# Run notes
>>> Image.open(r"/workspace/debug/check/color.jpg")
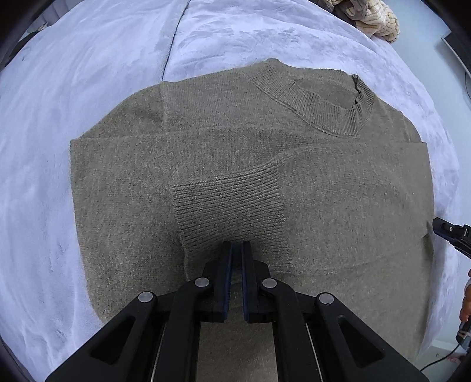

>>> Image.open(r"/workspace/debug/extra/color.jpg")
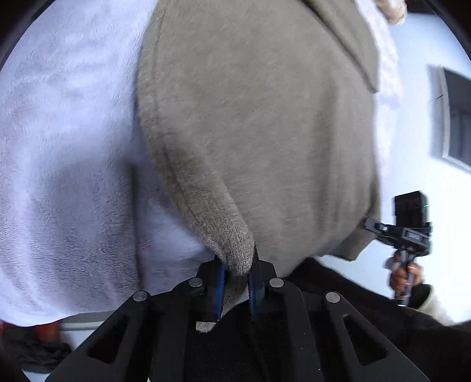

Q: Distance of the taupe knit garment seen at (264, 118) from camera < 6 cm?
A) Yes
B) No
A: B
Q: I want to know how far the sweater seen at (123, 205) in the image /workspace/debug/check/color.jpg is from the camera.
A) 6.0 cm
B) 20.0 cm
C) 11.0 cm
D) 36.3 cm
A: C
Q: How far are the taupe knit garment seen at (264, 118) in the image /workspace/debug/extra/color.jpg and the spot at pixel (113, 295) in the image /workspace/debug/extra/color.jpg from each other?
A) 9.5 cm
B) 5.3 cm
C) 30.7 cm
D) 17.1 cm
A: D
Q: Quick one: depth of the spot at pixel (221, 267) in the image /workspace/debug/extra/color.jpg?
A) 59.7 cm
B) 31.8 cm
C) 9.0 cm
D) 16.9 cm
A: C
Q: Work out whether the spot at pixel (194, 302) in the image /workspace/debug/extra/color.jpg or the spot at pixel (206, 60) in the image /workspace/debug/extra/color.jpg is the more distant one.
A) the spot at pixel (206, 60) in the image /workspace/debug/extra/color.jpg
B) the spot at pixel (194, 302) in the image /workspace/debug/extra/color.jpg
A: A
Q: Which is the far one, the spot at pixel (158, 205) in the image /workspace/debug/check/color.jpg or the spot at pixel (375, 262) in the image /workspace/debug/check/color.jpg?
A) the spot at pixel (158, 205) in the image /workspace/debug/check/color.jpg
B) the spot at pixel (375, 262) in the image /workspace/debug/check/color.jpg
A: B
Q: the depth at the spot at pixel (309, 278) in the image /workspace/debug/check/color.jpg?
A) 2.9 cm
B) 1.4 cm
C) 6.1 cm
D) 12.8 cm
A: D
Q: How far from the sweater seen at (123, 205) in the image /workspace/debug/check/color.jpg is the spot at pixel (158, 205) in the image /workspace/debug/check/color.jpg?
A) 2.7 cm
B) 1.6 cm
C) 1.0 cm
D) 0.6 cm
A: A
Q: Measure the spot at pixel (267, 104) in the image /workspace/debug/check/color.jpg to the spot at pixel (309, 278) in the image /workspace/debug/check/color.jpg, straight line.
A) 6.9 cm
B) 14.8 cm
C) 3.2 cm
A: B
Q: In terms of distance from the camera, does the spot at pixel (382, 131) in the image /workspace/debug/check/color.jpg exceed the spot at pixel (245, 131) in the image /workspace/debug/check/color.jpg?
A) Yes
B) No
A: A
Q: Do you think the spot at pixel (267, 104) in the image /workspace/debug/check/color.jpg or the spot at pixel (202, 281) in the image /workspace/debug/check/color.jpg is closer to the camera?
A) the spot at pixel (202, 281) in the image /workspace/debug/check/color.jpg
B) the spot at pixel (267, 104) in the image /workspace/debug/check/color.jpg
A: A
